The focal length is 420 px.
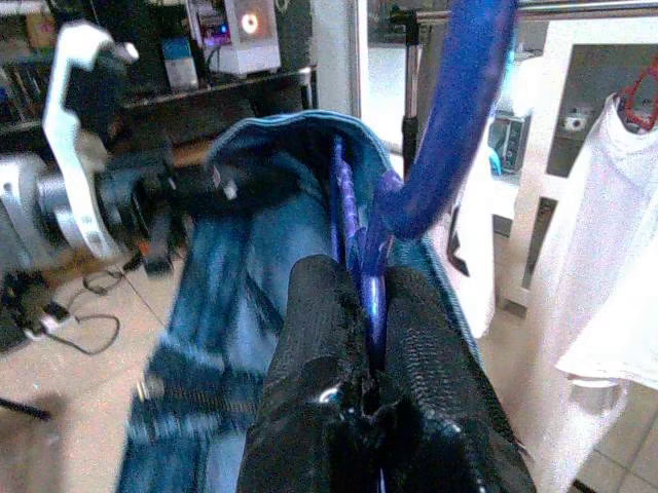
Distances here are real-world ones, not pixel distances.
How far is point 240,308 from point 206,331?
0.019m

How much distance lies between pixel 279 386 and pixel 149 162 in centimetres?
20.9

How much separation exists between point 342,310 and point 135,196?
19.6cm

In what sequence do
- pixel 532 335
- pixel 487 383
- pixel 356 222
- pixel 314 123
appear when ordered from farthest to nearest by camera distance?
pixel 532 335, pixel 314 123, pixel 356 222, pixel 487 383

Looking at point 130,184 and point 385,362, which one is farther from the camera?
point 130,184

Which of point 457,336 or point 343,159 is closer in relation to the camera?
point 457,336

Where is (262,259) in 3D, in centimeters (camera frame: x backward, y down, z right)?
(-20.4, 0.9, -3.3)

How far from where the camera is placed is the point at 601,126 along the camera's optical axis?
0.502m

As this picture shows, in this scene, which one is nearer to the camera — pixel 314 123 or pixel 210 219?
pixel 314 123

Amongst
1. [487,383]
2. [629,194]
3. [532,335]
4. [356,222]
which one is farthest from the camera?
[532,335]

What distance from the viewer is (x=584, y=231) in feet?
1.801

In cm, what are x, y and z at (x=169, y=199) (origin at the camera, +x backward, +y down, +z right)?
(-22.9, -2.3, -9.0)

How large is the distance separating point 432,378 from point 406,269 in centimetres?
2.9

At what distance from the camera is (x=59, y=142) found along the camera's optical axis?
0.207 m

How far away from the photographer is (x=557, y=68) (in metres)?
0.862

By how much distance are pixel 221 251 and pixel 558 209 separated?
0.563 metres

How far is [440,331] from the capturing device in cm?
6.8

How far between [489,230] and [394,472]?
0.583 metres

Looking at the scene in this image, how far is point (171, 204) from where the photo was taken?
0.229 meters

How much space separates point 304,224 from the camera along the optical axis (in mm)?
192

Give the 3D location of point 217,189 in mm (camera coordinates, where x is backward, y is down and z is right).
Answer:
(-215, -27, -59)

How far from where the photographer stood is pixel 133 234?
236 mm

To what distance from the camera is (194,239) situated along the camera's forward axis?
0.211 meters
